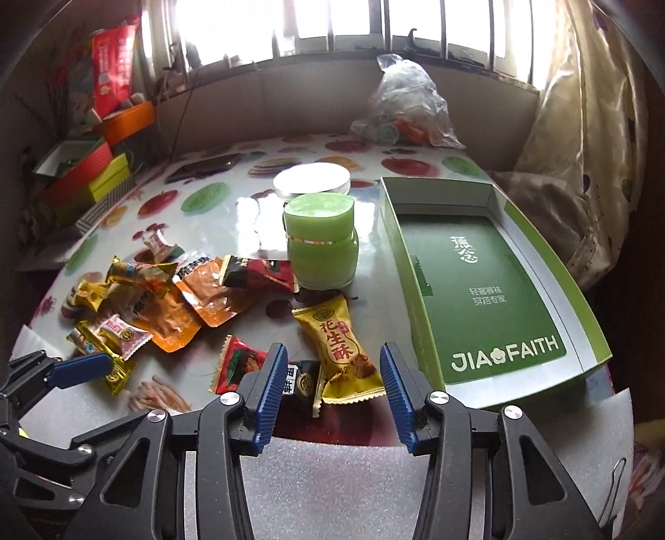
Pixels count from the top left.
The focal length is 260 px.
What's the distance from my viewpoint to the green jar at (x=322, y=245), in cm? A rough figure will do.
17
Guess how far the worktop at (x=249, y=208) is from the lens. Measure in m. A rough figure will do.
0.30
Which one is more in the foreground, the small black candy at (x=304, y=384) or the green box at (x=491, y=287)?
small black candy
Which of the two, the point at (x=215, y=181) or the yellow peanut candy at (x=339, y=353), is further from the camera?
point at (x=215, y=181)
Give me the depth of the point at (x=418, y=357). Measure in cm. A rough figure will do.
15
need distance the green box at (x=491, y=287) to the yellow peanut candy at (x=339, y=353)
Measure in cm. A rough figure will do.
14
